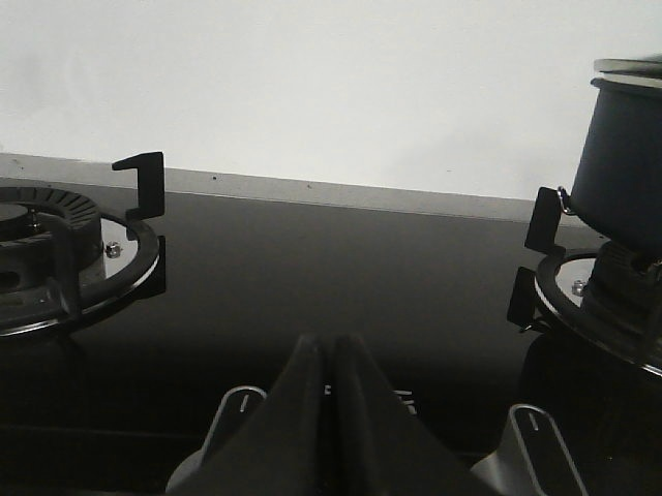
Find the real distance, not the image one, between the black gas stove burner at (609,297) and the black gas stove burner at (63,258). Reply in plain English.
Roughly 12 inches.
